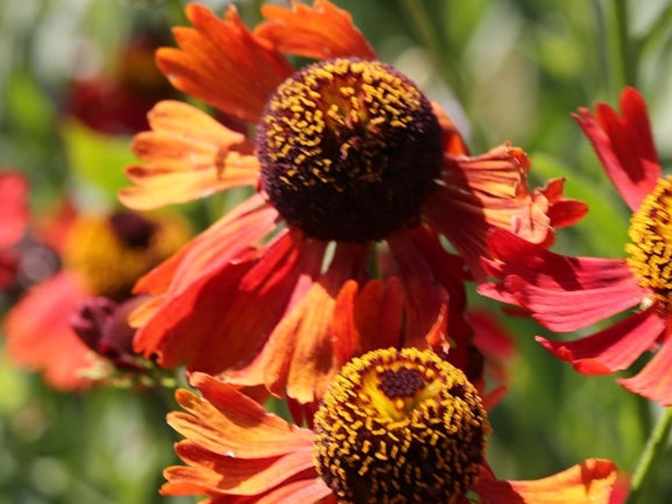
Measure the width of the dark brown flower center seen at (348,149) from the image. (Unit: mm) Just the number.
21
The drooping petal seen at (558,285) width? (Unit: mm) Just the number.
8
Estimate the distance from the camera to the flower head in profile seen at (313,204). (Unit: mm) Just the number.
246
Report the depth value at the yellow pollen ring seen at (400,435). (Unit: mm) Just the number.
224
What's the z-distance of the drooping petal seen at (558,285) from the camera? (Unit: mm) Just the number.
236
